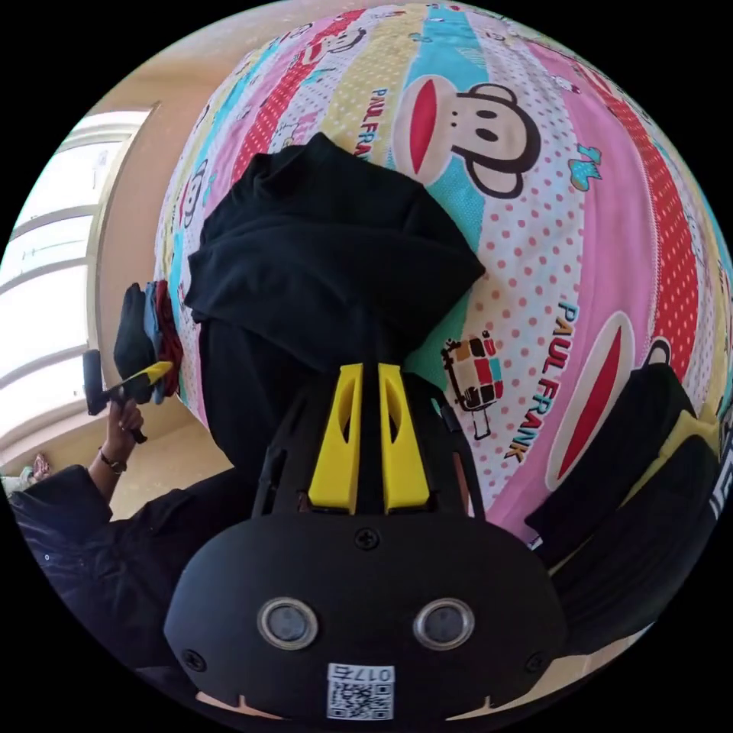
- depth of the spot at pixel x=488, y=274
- ~7.0 inches
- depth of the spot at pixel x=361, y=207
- ~7.7 inches
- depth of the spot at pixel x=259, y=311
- ~10.0 inches
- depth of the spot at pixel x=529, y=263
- ~6.2 inches
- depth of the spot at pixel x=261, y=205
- ~9.3 inches
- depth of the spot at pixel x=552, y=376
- ~6.7 inches
